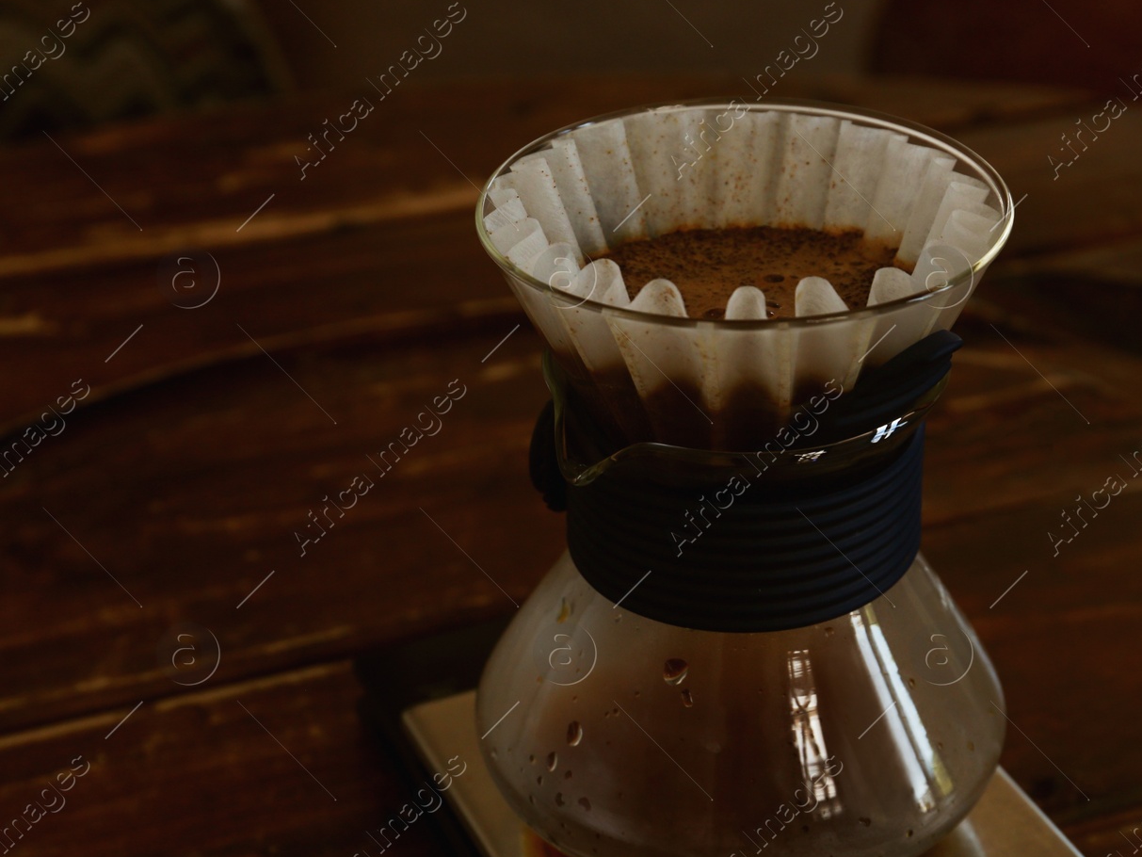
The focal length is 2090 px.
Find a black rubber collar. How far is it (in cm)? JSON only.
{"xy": [753, 506], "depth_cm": 43.9}
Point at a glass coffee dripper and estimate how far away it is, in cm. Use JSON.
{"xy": [735, 686], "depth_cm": 45.3}
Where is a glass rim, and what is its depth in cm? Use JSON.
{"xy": [761, 105], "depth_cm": 47.7}
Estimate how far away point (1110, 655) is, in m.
0.59
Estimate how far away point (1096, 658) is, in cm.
58.5
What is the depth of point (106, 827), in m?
0.53
